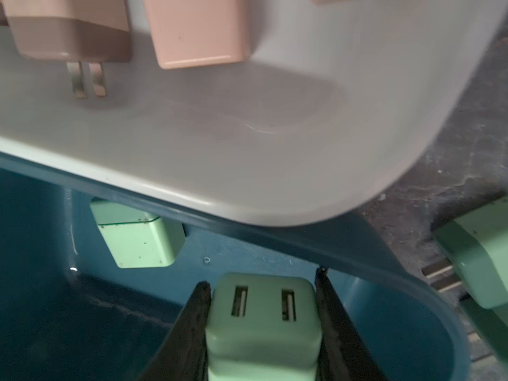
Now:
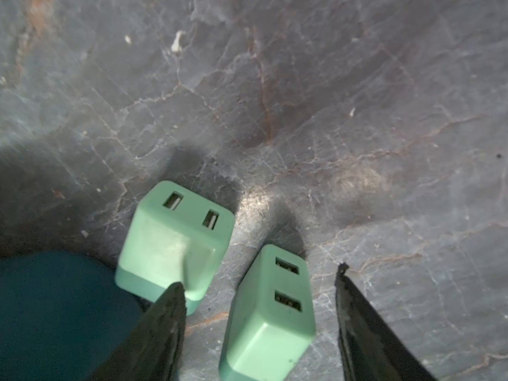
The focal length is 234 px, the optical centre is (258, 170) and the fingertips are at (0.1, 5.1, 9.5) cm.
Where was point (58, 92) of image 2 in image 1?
[499, 86]
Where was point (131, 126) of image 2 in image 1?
out of view
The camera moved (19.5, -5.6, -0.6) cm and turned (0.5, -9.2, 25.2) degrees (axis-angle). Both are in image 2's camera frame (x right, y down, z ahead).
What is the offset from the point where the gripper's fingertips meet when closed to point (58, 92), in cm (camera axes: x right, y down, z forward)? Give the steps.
In image 1: (499, 86)
Lens distortion: small
Corrected for the turn = (499, 86) rotated by (-0.5, 9.2, -25.2) degrees = (514, -48)
Shift in x = 514 - 58 = 456 px
Pixels from centre = 514 - 258 = 256 px
Depth = (focal length * move right - pixels from centre * move ahead) / shift = (234 * 19.5 - 256 * (-0.6)) / 456 = (4563 - (-153.6)) / 456 = 4716.6 / 456 = 10.3 cm
Right of the camera ~ -8.8 cm
Down from the camera ~ -3.2 cm
From the fingertips = (right, down, depth) - fingertips = (-8.8, -3.2, 10.3) - (0.1, 5.1, 9.5) = (-8.9, -8.3, 0.8) cm
Between the fingers? no
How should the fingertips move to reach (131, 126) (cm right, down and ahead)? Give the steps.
In image 1: out of view, so can't triangulate
Estimated depth ~ 10.5 cm
Right of the camera ~ -5.7 cm
Down from the camera ~ -1.8 cm
From the fingertips = (right, down, depth) - fingertips = (-5.7, -1.8, 10.5) - (0.1, 5.1, 9.5) = (-5.8, -6.9, 1.0) cm
Between the fingers? no
